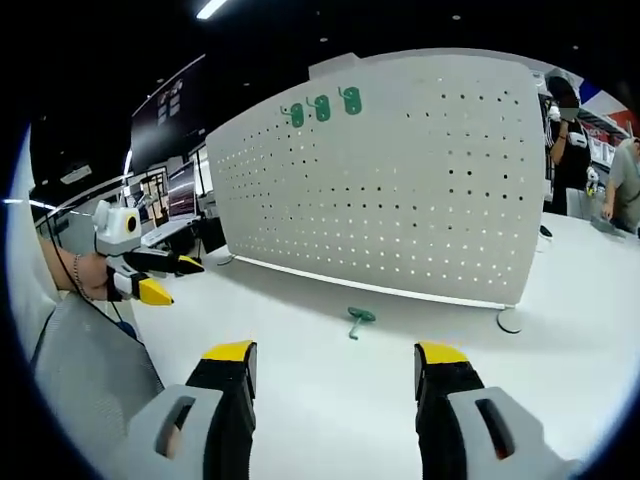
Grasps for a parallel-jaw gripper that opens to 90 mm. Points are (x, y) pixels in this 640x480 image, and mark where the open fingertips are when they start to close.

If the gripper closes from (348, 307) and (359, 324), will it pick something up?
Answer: No

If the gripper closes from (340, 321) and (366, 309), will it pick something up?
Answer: Yes

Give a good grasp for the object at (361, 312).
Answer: [[338, 329], [380, 312]]

